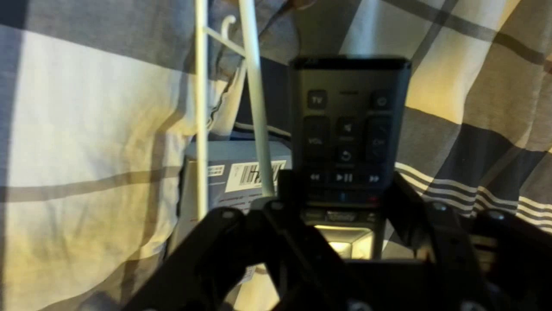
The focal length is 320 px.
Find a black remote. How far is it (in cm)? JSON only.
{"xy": [347, 90], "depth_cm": 12.6}
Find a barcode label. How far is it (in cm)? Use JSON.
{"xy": [244, 176], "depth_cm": 27.6}
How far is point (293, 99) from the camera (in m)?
0.133
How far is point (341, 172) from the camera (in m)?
0.140
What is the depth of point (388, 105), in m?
0.127
